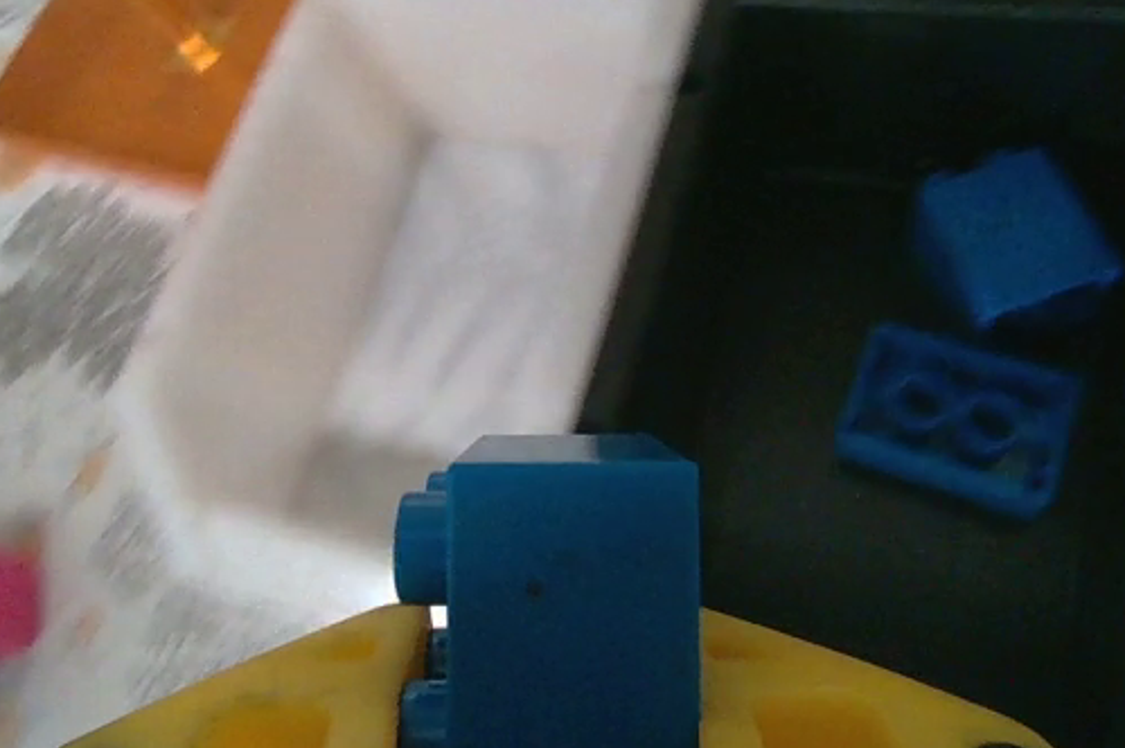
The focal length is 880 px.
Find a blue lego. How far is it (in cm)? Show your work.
Position in the image: (961, 420)
Edges: (937, 489), (982, 352)
Apparent size = √((982 - 937)² + (489 - 352)²) = 144 px
Real size ≈ 3.5 cm
Distance = focal length · real size / apparent size = 880 · 3.5 / 144 = 21.4 cm
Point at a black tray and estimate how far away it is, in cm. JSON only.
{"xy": [1092, 620], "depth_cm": 19.5}
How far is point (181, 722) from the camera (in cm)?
6.7
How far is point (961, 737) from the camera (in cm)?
6.3
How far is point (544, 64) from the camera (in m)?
0.261
